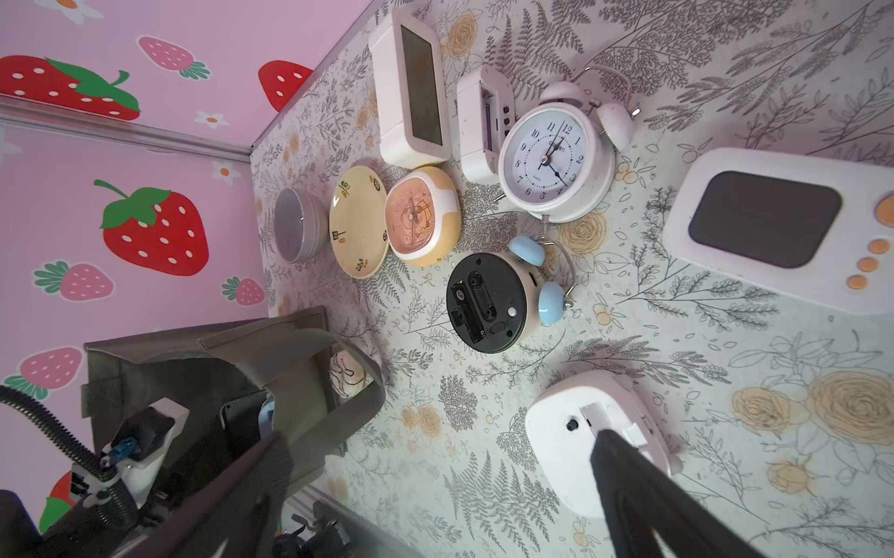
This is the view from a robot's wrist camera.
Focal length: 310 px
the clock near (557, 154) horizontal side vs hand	right
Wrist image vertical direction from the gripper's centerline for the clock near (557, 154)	up
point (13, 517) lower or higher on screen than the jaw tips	lower
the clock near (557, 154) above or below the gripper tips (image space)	above
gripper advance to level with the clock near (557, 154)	19.1 centimetres
